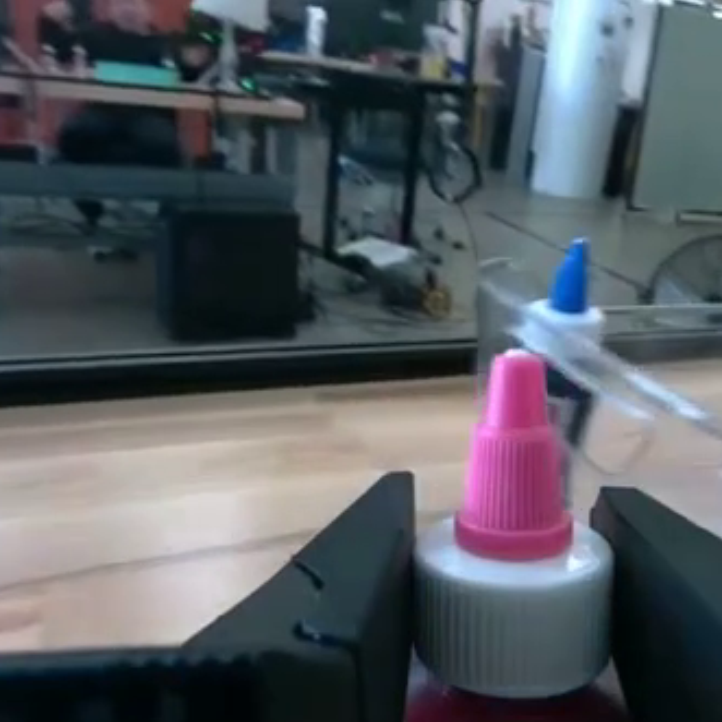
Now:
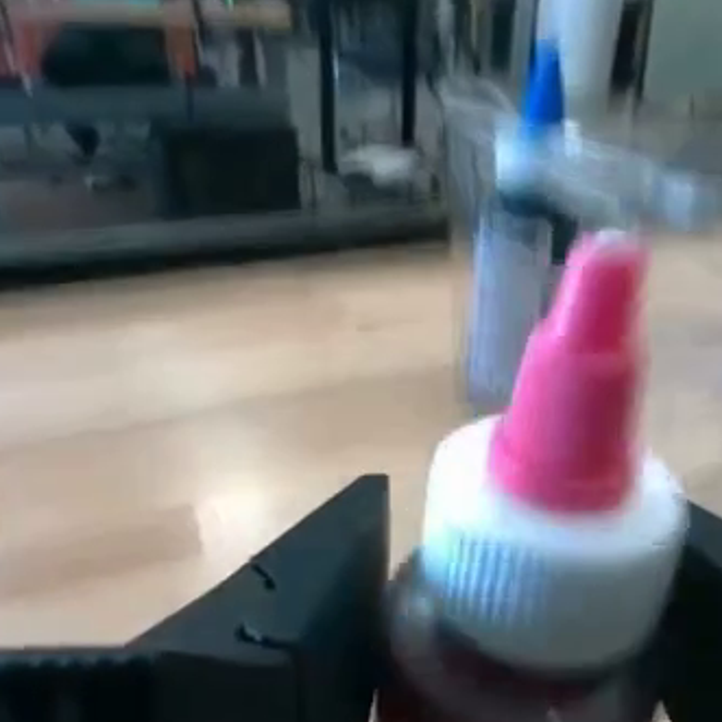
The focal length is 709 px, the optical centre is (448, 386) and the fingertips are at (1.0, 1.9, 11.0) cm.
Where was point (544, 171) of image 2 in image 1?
[567, 356]
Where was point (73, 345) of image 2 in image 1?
[96, 464]
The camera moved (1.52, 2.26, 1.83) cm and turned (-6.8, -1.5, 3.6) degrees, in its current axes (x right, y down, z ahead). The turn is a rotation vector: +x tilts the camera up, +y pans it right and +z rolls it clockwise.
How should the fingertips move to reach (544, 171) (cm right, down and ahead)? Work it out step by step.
Same point in image 1: (567, 356)
Lens distortion: small
With the camera's turn undone = (567, 356) rotated by (6.8, 1.5, -3.6) degrees = (583, 262)
Parallax in y = 262 - 171 = 91 px
Pixels from centre = 262 - 386 = -124 px
Depth = (focal length * move down - pixels from centre * move ahead) / parallax = (709 * 2.26 - (-124) * 1.83) / 91 = (1602.34 - (-226.92)) / 91 = 1829.26 / 91 = 20.1 cm
Right of the camera = (x - centre x) * depth / focal length = (544 - 448) * 20.1 / 709 = 2.7 cm
Down from the camera = (y - centre y) * depth / focal length = (171 - 386) * 20.1 / 709 = -6.1 cm
Offset = (right, down, depth) - fingertips = (2.7, -6.1, 20.1) - (1.0, 1.9, 11.0) = (1.7, -8.0, 9.1) cm
Between the fingers? no
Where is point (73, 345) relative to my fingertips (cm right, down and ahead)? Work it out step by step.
Same point in image 1: (96, 464)
Lens distortion: small
With the camera's turn undone = (96, 464) rotated by (6.8, 1.5, -3.6) degrees = (124, 400)
Parallax in y = 400 - 345 = 55 px
Pixels from centre = 400 - 386 = 14 px
Depth = (focal length * move down - pixels from centre * move ahead) / parallax = (709 * 2.26 - 14 * 1.83) / 55 = (1602.34 - 25.62) / 55 = 1576.72 / 55 = 28.7 cm
Right of the camera = (x - centre x) * depth / focal length = (73 - 448) * 28.7 / 709 = -15.2 cm
Down from the camera = (y - centre y) * depth / focal length = (345 - 386) * 28.7 / 709 = -1.7 cm
Offset = (right, down, depth) - fingertips = (-15.2, -1.7, 28.7) - (1.0, 1.9, 11.0) = (-16.2, -3.6, 17.7) cm
Between the fingers? no
